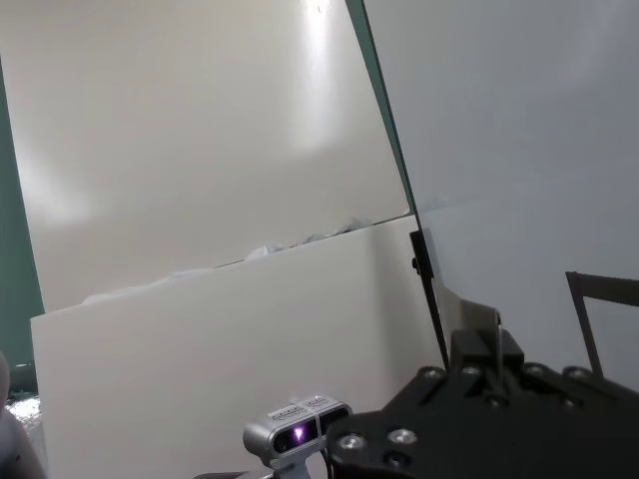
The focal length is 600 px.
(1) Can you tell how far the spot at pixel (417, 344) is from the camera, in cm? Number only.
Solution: 108.2
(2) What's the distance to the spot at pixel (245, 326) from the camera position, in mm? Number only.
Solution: 1114
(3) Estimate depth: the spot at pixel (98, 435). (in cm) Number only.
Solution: 109.3
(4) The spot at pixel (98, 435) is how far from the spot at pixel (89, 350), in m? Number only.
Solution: 0.153
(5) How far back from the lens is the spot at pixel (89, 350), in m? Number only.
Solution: 1.127
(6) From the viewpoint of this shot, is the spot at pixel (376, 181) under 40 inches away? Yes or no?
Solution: no
